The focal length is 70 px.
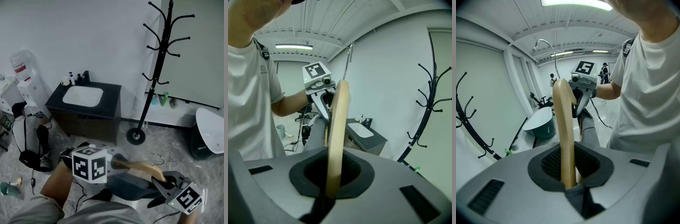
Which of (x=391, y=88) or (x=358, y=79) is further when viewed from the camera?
(x=358, y=79)

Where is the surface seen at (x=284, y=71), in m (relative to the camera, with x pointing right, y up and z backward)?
(-3.155, 2.348, -2.991)

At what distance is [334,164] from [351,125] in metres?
1.194

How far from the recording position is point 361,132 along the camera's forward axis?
108.7cm

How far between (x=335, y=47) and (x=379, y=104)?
2924 mm

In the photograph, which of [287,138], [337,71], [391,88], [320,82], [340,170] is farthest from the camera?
[337,71]

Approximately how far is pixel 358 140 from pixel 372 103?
75.4 centimetres

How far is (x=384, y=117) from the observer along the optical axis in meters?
1.054

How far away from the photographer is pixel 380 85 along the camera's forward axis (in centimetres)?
112.0

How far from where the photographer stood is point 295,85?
3.549 m

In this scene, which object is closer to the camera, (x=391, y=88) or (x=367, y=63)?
(x=391, y=88)

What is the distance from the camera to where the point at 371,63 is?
1.229m

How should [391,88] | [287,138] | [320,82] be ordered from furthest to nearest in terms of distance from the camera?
1. [287,138]
2. [391,88]
3. [320,82]

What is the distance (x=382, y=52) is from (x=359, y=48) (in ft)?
2.756

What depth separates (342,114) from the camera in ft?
0.284

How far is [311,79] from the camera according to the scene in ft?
0.615

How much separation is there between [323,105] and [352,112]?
66.62 inches

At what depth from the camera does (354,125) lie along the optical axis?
4.108ft

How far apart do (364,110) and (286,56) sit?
192.01 inches

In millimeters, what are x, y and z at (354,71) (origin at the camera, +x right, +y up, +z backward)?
(417, 1105, -1745)

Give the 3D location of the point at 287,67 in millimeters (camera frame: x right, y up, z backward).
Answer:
(-3015, 2594, -2971)

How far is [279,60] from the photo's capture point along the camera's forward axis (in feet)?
8.464

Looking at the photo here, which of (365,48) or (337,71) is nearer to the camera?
(365,48)
